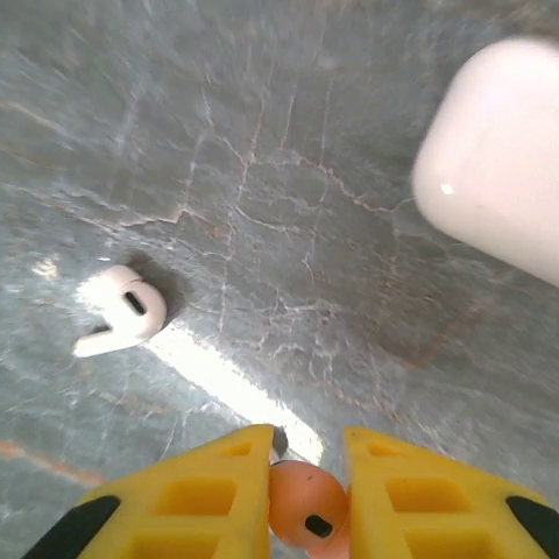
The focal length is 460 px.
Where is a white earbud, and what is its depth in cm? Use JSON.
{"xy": [134, 309], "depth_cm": 12.0}
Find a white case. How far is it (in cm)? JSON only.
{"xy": [547, 162], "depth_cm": 9.4}
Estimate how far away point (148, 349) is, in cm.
13.7
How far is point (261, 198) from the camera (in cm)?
12.3
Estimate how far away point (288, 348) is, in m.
0.131
